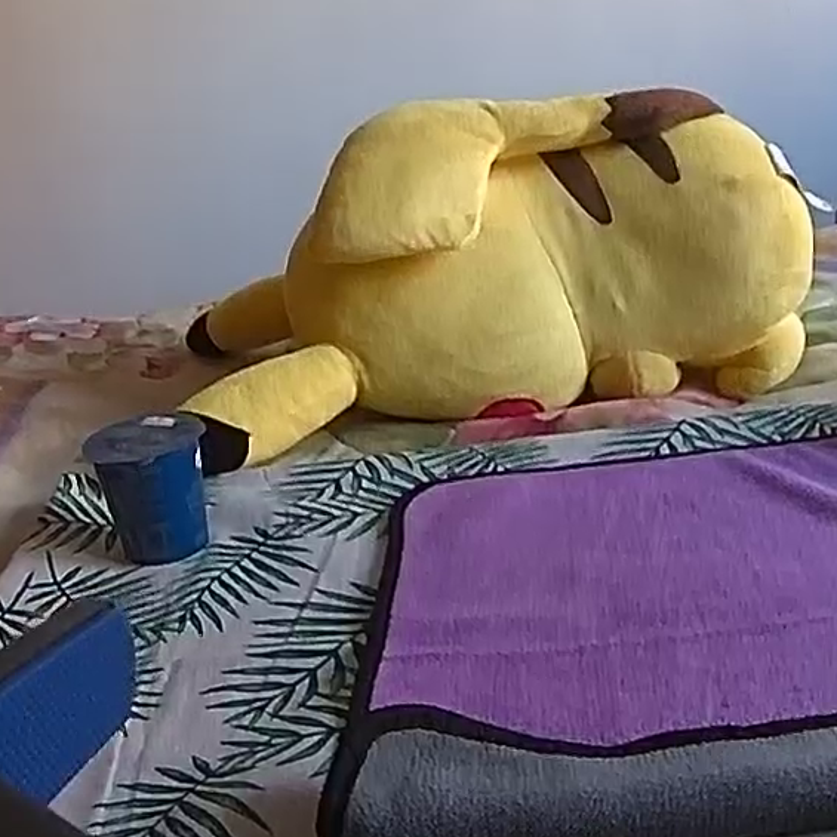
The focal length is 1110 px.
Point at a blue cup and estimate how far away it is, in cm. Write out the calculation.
Pixel: (150, 492)
Opposite edges: (141, 418), (151, 565)
Span in pixels = √((151 − 141)² + (565 − 418)²) = 147 px
Physical span ≈ 8.1 cm
Distance = focal length × physical span / span in pixels = 1110 × 8.1 / 147 = 61.2 cm
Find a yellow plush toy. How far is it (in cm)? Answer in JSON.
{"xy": [562, 277], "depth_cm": 77.9}
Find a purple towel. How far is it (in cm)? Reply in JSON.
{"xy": [680, 588], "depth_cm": 49.7}
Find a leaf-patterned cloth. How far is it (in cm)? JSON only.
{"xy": [251, 662], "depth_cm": 48.0}
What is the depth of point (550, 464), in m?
0.654
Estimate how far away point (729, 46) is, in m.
1.746
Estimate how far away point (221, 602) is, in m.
0.536
